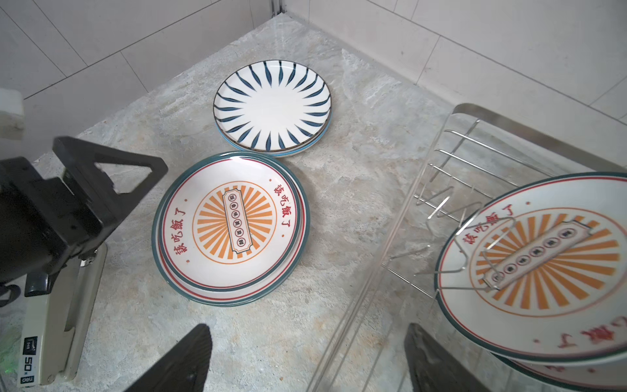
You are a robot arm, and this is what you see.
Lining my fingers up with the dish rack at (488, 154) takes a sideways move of 13 in to the right.
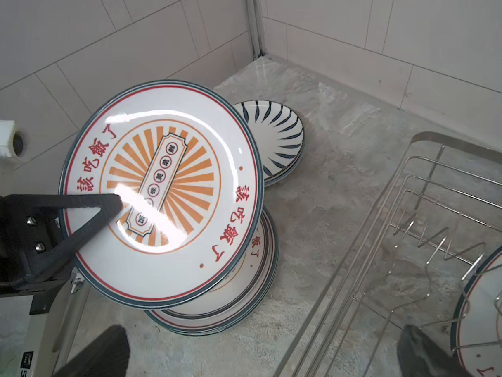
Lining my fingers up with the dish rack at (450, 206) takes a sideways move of 11 in to the right.
